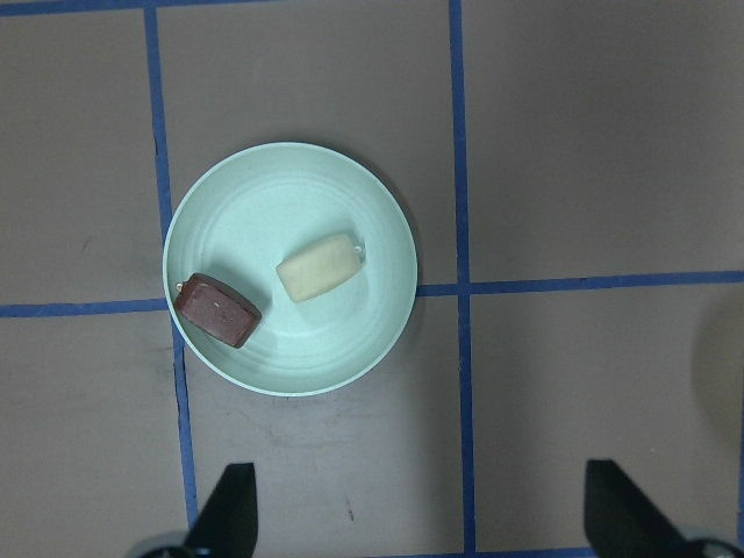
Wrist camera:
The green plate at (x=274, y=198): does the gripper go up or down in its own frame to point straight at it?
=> Go up.
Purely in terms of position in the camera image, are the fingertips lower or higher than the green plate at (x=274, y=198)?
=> In the camera image, the fingertips appear lower than the green plate at (x=274, y=198).
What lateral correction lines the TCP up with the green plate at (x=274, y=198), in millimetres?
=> It comes to 95 mm left.
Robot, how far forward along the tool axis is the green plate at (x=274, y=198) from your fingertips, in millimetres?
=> Roughly 291 mm ahead of the tips.
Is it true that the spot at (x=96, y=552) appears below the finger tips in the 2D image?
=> Yes.
